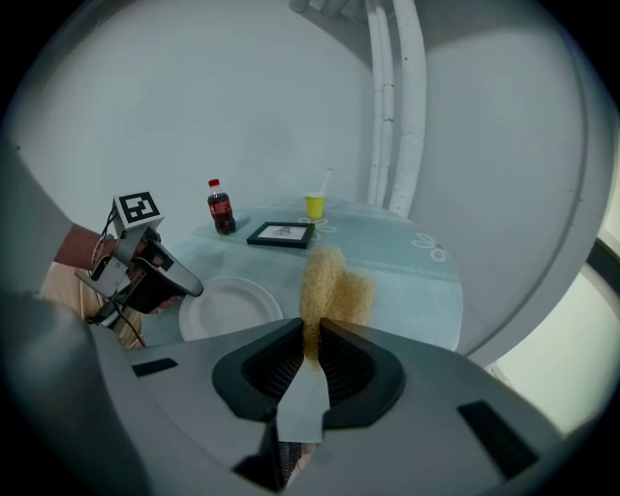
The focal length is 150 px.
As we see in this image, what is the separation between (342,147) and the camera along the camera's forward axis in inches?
30.26

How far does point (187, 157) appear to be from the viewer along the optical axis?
591 millimetres

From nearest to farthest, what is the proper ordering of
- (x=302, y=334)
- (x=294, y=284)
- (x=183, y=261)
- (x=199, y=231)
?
1. (x=302, y=334)
2. (x=294, y=284)
3. (x=183, y=261)
4. (x=199, y=231)

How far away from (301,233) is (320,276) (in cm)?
26.3

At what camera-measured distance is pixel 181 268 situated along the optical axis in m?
0.176

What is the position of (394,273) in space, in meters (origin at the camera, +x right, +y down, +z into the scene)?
(0.156, 0.047, 0.248)

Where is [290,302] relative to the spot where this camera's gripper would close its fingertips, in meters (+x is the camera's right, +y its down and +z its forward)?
(-0.023, 0.027, 0.100)

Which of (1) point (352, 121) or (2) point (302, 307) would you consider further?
(1) point (352, 121)

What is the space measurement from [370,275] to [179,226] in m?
1.044

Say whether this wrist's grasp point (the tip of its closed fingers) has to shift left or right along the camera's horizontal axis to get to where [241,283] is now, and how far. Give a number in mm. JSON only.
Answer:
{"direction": "left", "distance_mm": 105}

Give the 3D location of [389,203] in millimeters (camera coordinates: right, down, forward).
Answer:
(332, -185, 555)

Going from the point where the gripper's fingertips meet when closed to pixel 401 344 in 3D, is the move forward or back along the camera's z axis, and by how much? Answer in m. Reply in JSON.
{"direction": "back", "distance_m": 0.047}

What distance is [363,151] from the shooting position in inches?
31.08

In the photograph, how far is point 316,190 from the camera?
0.871 metres

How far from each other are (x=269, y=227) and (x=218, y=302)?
0.853ft

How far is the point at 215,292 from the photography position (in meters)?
0.213

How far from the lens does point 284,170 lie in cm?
77.6

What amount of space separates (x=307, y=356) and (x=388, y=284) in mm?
189

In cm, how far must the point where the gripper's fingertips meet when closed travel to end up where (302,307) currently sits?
0.7

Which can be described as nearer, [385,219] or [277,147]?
[385,219]

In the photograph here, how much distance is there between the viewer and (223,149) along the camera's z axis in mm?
639

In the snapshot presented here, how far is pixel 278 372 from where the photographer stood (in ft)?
0.227

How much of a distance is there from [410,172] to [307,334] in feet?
1.969

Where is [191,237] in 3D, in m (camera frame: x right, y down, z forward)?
(-0.396, -0.035, 0.409)

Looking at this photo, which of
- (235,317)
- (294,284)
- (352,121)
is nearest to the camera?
(235,317)

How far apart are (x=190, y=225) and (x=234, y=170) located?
0.436 meters

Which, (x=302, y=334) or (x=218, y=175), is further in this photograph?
(x=218, y=175)
